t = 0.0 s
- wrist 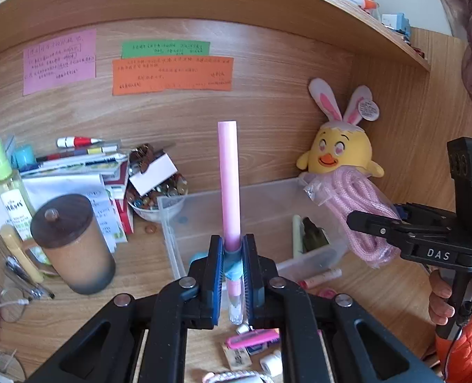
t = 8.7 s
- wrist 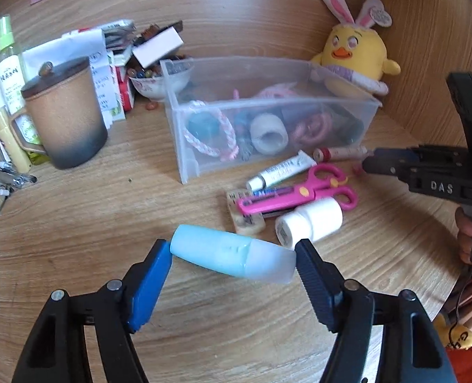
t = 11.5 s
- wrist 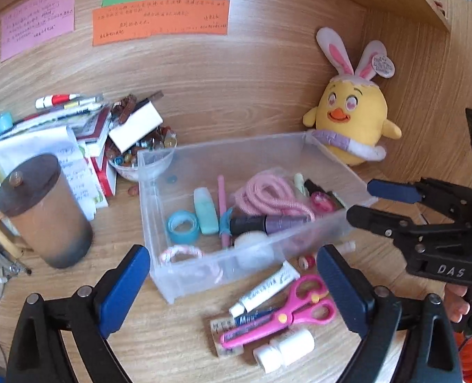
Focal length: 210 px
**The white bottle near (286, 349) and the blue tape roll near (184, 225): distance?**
approx. 6.9 inches

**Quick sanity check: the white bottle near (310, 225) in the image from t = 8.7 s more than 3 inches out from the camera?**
yes

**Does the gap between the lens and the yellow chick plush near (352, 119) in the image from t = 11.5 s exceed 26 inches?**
no

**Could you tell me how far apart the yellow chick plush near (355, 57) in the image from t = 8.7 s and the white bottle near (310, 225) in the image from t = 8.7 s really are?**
approx. 14.1 inches

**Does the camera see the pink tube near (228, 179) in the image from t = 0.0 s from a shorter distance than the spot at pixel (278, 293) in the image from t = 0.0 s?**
no

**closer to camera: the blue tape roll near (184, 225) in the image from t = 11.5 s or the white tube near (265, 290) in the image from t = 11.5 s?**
the white tube

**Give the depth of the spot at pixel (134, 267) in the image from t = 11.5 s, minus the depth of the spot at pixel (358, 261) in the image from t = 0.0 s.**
-8.9 inches

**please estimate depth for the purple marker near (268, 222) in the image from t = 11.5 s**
approx. 8.5 inches

